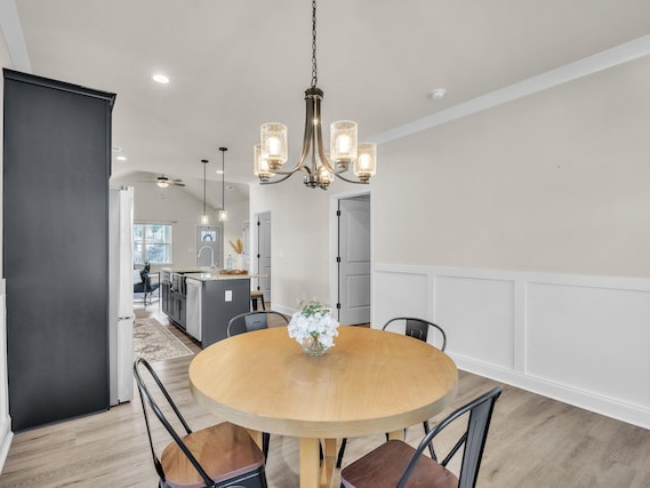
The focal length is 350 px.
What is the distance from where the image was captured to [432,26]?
2.24 metres

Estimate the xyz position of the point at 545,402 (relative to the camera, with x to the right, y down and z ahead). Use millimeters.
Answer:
(1749, 1261, 2811)

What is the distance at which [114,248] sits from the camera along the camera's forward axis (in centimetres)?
267

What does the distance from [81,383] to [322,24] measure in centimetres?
294

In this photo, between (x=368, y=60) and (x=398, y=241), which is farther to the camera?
(x=398, y=241)

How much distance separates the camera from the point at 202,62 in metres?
2.63

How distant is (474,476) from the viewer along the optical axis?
3.59ft

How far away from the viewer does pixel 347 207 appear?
5417 millimetres

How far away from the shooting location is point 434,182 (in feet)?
12.4

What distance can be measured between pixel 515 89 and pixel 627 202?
1.29 meters

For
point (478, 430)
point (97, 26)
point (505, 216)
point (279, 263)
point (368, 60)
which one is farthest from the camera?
point (279, 263)

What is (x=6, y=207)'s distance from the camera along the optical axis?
84.6 inches

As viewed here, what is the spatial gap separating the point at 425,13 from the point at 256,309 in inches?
181

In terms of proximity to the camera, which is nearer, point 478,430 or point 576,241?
point 478,430

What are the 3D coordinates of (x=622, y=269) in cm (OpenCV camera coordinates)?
(213, 18, 256)

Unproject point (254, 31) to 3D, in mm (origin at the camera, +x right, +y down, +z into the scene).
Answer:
(-463, -1385, 2256)

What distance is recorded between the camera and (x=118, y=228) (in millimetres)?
2703

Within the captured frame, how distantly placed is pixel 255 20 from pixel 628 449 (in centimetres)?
349

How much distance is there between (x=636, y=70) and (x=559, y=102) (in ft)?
1.56

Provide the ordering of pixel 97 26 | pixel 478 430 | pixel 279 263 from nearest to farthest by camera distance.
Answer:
pixel 478 430 → pixel 97 26 → pixel 279 263

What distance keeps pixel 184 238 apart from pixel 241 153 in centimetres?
688

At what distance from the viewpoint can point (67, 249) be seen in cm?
235

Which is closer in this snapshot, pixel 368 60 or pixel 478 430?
pixel 478 430
